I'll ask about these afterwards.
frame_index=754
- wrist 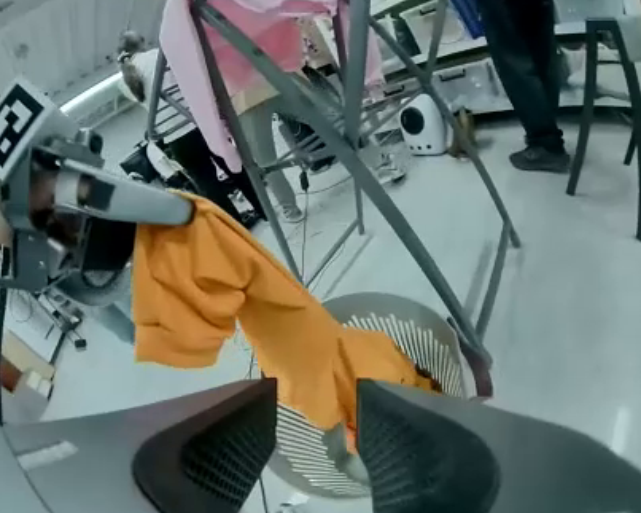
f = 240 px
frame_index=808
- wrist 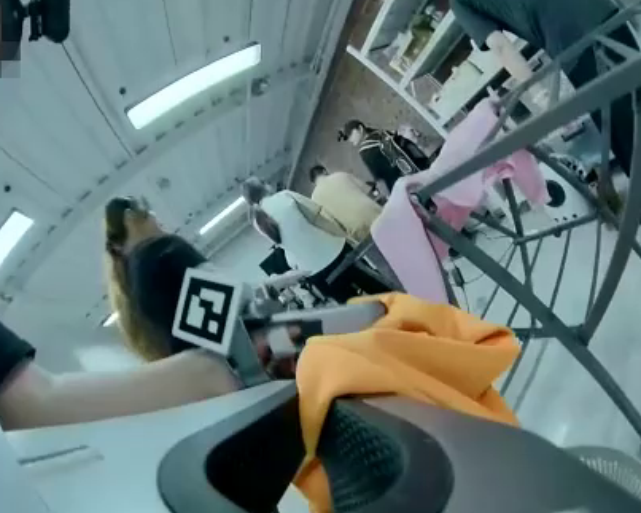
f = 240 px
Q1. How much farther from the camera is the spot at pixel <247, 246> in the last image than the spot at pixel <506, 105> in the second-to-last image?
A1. 4253 mm

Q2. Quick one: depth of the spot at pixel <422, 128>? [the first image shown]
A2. 1321 mm

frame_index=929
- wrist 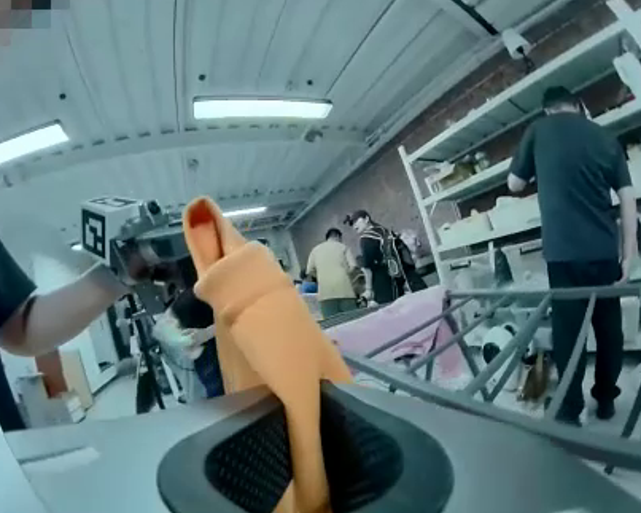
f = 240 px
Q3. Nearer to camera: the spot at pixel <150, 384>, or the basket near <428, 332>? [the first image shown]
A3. the basket near <428, 332>

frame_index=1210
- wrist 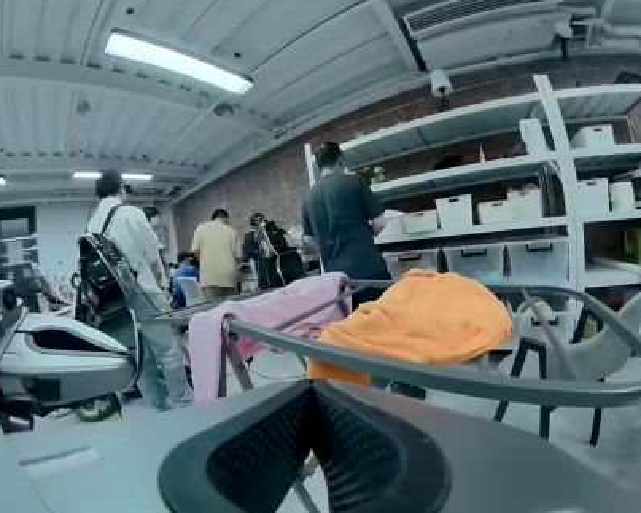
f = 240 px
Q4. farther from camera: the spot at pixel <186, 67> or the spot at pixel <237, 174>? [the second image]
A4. the spot at pixel <237, 174>

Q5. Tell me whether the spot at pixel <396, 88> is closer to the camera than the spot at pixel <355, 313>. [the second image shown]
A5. no

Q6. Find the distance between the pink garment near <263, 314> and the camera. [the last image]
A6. 533 mm

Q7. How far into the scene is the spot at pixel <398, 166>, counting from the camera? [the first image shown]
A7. 1530 mm

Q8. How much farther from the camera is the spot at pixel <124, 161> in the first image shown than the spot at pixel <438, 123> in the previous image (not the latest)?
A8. 1483 mm

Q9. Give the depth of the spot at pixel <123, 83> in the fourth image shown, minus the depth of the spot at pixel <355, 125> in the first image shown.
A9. 1215 mm

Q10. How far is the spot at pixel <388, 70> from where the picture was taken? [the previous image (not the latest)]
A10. 2124 mm

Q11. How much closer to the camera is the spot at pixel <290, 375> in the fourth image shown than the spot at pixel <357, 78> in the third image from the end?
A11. 656 mm

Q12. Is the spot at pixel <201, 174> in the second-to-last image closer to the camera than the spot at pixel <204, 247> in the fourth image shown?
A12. no

